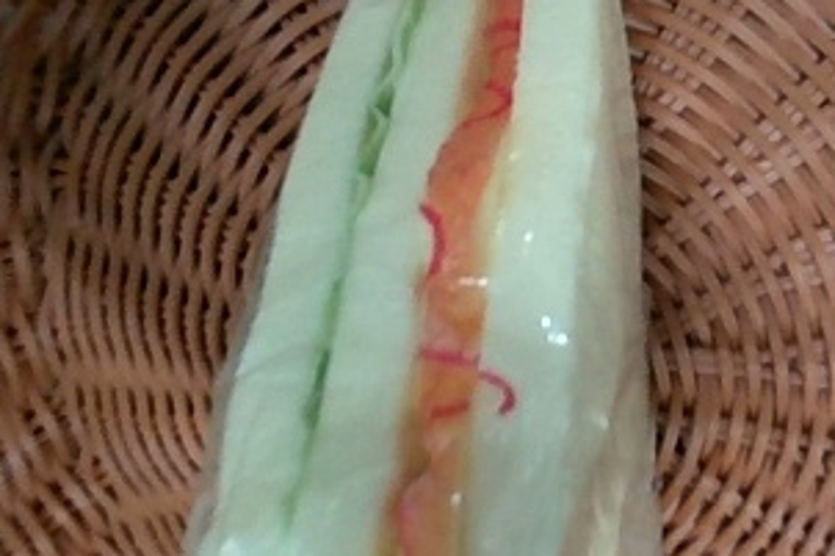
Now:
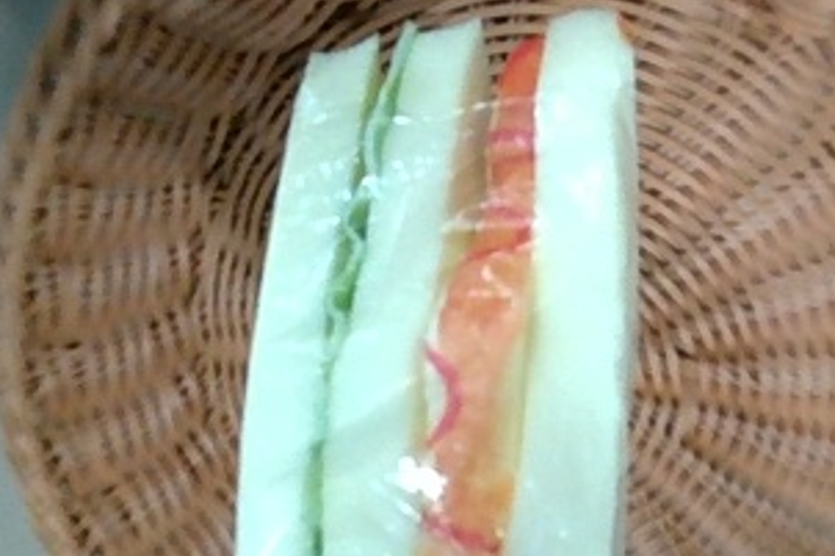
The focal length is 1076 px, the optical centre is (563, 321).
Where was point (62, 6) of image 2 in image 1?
out of view
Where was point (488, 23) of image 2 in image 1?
out of view
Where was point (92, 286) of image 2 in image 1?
out of view
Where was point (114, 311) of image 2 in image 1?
out of view
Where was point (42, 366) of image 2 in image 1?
out of view
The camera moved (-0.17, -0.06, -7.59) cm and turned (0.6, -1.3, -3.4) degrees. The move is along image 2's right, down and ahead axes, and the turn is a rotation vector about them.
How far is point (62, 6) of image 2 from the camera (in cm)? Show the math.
In image 1: out of view, so can't triangulate
Depth by eye ≈ 25.2 cm
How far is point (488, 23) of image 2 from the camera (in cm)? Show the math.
In image 1: out of view, so can't triangulate
Depth by eye ≈ 27.6 cm
